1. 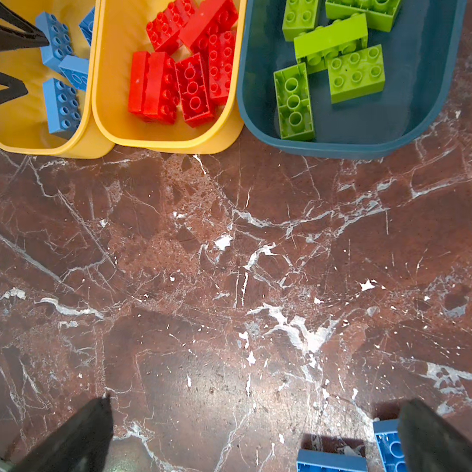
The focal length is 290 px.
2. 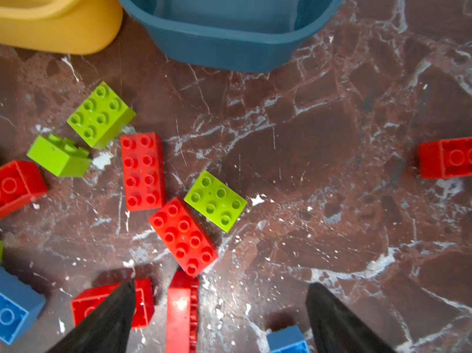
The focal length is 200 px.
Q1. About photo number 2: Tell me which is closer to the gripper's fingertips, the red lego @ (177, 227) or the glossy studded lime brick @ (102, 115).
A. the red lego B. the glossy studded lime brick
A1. A

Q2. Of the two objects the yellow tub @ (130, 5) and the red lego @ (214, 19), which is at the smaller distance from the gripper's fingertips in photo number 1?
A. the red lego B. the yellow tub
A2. A

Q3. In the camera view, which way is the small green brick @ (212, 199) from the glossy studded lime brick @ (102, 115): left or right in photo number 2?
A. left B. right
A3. B

